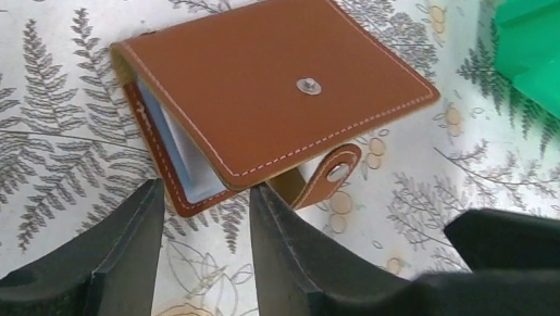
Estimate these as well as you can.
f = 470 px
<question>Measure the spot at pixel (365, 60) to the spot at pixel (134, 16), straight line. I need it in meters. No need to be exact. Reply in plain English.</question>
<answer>That's roughly 0.09 m.</answer>
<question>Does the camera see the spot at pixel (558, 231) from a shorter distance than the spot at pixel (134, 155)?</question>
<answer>yes</answer>
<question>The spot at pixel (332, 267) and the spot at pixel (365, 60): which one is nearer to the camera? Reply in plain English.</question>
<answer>It's the spot at pixel (332, 267).</answer>
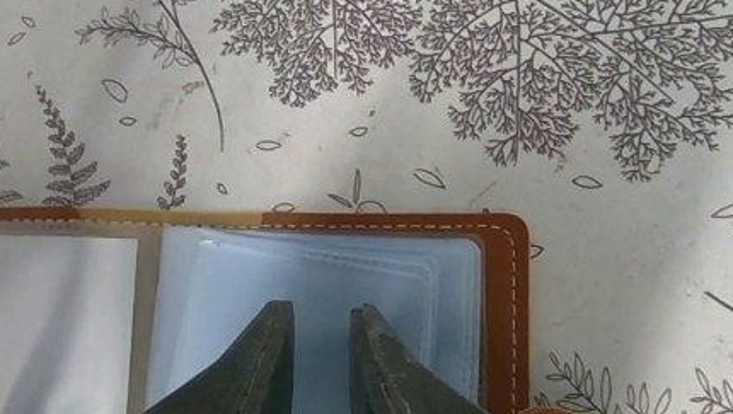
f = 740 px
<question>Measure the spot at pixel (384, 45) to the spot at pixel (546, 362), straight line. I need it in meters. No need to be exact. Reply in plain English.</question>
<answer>That's roughly 0.08 m.</answer>
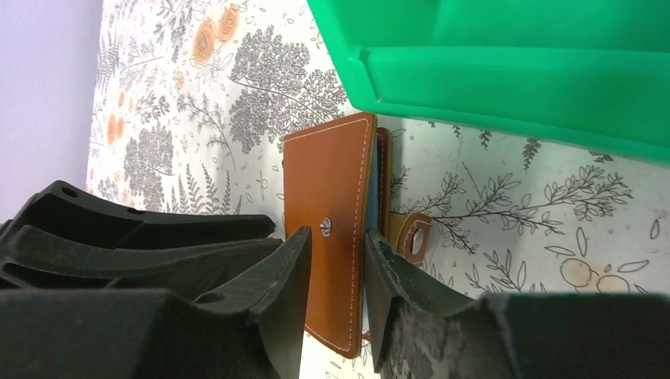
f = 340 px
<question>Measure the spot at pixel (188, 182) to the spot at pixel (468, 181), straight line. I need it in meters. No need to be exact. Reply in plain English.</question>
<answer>That's roughly 0.26 m.</answer>
